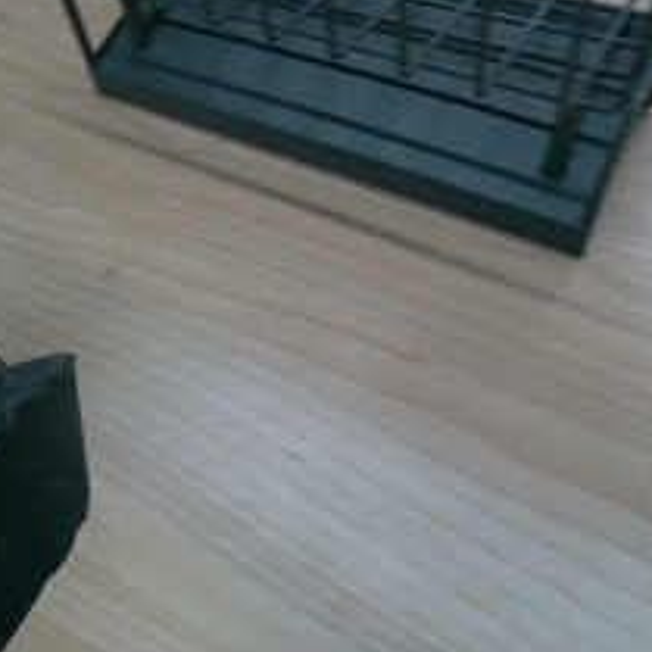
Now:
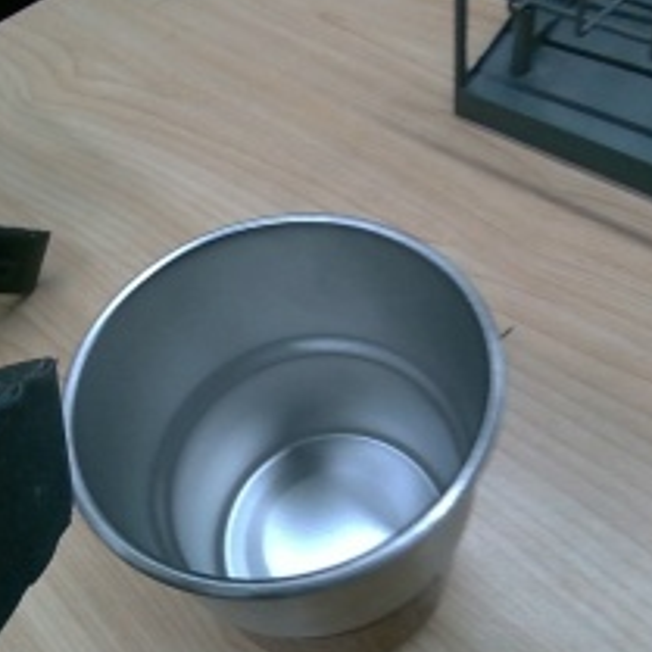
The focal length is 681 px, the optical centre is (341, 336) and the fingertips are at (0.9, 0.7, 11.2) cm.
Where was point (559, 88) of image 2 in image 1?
[174, 61]
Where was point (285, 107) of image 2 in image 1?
out of view
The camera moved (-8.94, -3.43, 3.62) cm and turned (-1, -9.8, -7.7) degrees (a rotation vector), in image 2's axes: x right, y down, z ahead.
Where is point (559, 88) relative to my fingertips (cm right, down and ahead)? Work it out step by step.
Same point in image 1: (174, 61)
Lens distortion: small
Without the rotation = (174, 61) rotated by (1, 9.8, 7.7) degrees = (331, 41)
Disparity in x = 331 - 559 = -228 px
Pixels from centre = 331 - 341 = -10 px
Depth = (focal length * move right - pixels from centre * move ahead) / disparity = (681 * (-8.94) - (-10) * 3.62) / (-228) = (-6088.14 - (-36.2)) / (-228) = -6051.94 / (-228) = 26.5 cm
Right of the camera = (x - centre x) * depth / focal length = (559 - 341) * 26.5 / 681 = 8.5 cm
Down from the camera = (y - centre y) * depth / focal length = (88 - 336) * 26.5 / 681 = -9.7 cm
Offset = (right, down, depth) - fingertips = (8.5, -9.7, 26.5) - (0.9, 0.7, 11.2) = (7.6, -10.4, 15.3) cm
Would the fingertips close on that exact spot? no
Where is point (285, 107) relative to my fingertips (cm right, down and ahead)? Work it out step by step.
Same point in image 1: out of view, so can't triangulate
Depth ≈ 30.5 cm
Right of the camera = (x - centre x) * depth / focal length = (285 - 341) * 30.5 / 681 = -2.5 cm
Down from the camera = (y - centre y) * depth / focal length = (107 - 336) * 30.5 / 681 = -10.3 cm
Offset = (right, down, depth) - fingertips = (-2.5, -10.3, 30.5) - (0.9, 0.7, 11.2) = (-3.4, -11.0, 19.3) cm
Would the fingertips close on that exact spot? no
